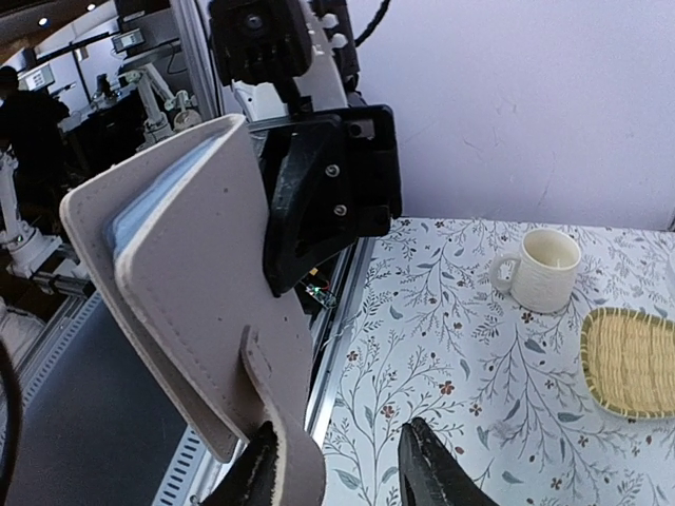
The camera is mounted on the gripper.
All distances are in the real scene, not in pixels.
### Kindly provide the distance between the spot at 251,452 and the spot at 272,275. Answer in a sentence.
I'd say 6.1cm.

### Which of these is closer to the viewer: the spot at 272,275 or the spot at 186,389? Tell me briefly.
the spot at 186,389

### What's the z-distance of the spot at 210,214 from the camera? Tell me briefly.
About 7.9cm from the camera.

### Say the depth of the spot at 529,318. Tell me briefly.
Maybe 45.4cm.

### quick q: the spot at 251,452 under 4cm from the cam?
No.

